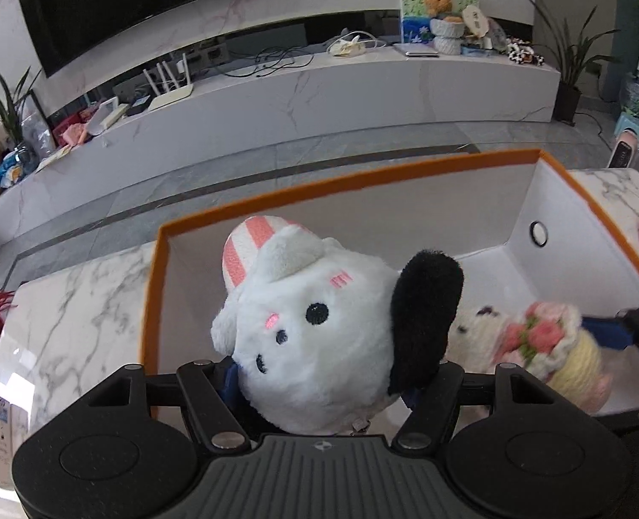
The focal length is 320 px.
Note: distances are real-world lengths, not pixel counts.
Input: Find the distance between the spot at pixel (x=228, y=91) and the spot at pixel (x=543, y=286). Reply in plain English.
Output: In the real scene, the spot at pixel (x=228, y=91) and the spot at pixel (x=543, y=286) are separated by 47.3 in, point to point.
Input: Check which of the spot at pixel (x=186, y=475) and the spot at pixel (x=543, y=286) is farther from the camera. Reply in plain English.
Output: Of the spot at pixel (x=186, y=475) and the spot at pixel (x=543, y=286), the one with the larger depth is the spot at pixel (x=543, y=286).
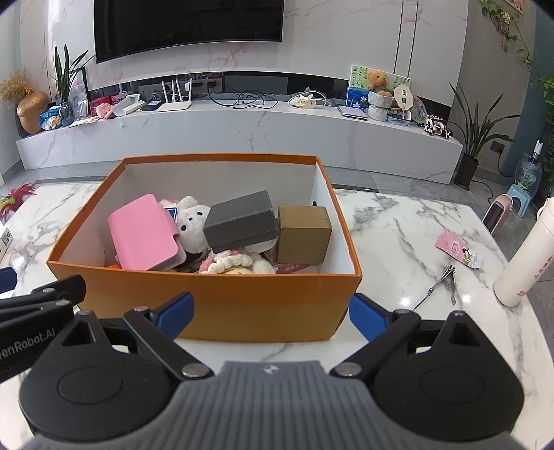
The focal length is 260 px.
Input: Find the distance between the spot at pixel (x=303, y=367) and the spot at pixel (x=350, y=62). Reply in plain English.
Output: In the real scene, the spot at pixel (x=303, y=367) and the spot at pixel (x=350, y=62) are separated by 65.5 in, point to point.
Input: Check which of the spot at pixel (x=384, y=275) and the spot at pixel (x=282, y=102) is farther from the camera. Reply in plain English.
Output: Of the spot at pixel (x=384, y=275) and the spot at pixel (x=282, y=102), the one with the larger depth is the spot at pixel (x=282, y=102).
